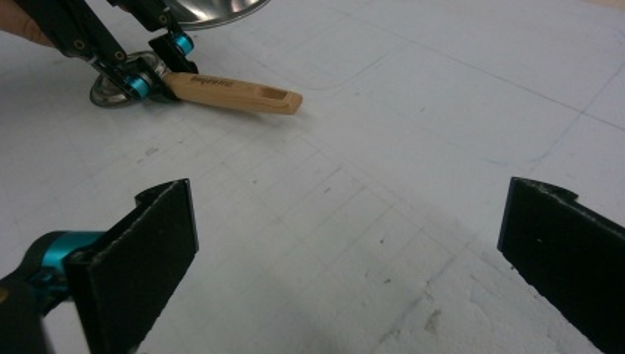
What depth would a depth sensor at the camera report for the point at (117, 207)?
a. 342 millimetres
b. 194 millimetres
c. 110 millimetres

b.

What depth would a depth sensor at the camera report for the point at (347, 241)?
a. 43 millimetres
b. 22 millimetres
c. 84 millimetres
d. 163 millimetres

d.

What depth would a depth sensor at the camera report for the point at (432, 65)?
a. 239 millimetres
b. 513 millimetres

a.

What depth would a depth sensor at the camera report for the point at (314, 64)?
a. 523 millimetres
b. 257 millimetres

b.

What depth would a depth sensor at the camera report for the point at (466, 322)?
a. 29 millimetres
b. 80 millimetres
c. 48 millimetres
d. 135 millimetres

d.

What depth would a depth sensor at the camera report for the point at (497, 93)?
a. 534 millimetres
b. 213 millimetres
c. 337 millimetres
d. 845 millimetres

b.

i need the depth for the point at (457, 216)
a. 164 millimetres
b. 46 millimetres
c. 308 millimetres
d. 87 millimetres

a.

